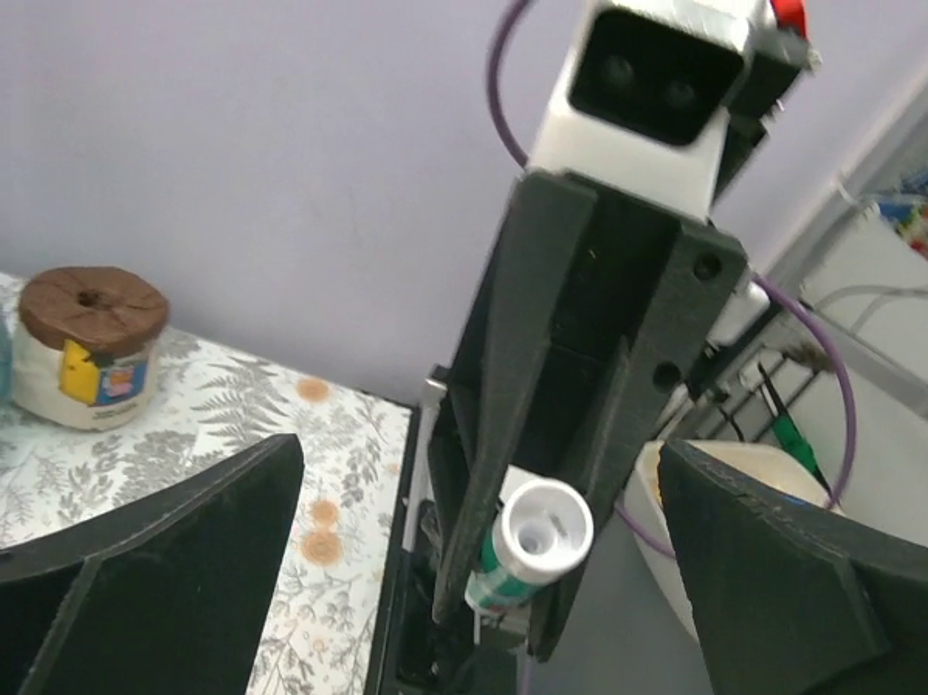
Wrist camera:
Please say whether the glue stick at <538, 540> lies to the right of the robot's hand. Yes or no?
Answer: yes
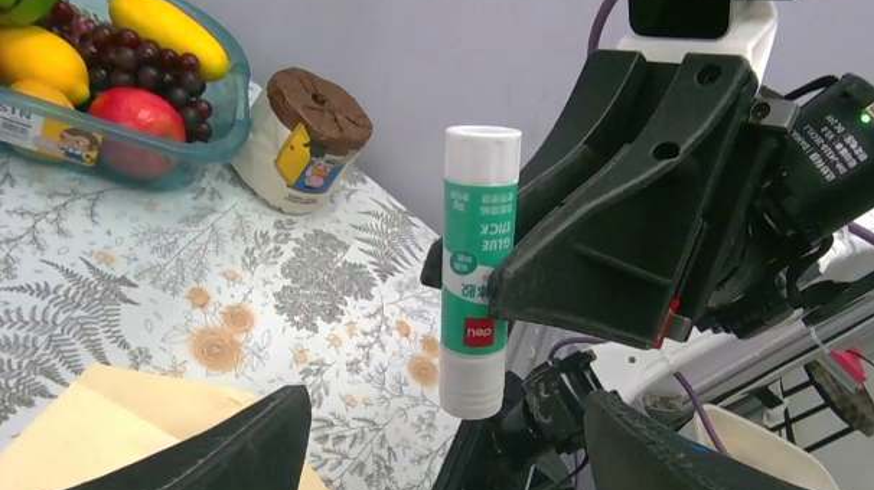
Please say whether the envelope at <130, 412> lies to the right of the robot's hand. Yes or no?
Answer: no
